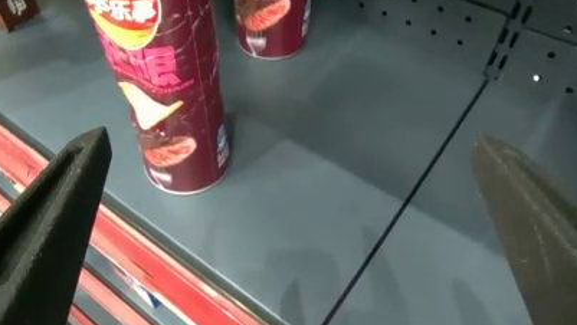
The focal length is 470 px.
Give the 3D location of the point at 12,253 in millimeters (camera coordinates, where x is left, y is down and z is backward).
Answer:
(50, 17, -83)

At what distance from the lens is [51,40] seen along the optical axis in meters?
0.472

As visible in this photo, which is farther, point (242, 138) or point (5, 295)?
point (242, 138)

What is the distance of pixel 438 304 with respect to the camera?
30.9 cm

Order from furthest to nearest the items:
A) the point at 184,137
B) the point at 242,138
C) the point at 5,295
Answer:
the point at 242,138 > the point at 184,137 > the point at 5,295

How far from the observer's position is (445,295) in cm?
31.3

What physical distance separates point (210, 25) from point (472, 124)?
0.246 metres

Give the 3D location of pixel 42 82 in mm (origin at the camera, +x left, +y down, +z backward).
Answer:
(233, -76, -434)

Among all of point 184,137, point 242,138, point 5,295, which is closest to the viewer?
point 5,295

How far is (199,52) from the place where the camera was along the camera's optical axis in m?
0.271

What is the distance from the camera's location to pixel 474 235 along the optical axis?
340mm

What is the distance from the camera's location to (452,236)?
34.0cm

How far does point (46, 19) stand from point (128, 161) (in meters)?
0.234

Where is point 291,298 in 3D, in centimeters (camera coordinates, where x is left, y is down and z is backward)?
(-0.2, 8.8, -30.6)

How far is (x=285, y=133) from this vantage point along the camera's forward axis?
39.5cm

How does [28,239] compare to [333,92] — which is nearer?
[28,239]

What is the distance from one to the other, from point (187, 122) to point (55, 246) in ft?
0.719

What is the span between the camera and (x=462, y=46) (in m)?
0.434

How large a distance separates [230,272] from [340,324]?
0.078 metres

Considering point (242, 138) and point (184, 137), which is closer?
point (184, 137)

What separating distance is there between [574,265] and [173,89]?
0.232 meters

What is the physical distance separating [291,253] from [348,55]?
8.58 inches

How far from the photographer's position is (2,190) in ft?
2.823
